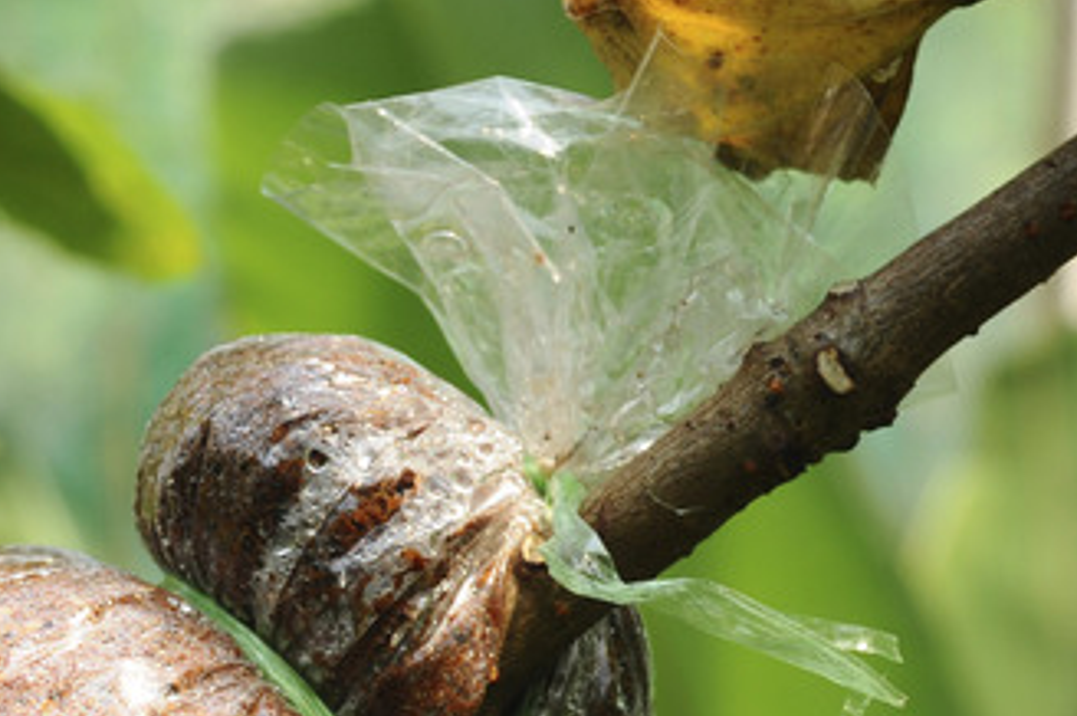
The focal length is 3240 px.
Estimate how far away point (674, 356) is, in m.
0.372
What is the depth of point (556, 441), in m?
0.372
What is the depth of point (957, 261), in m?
0.329
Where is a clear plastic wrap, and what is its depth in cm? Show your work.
Position in the image: (582, 290)
Opposite edges: (412, 100), (898, 697)
Size in the image = sqrt((898 - 412)**2 + (697 - 100)**2) = 770 px
Physical size ~ 9.0 cm
Depth = focal length * physical size / size in the image = 3240 * 9.0 / 770 = 37.9 cm
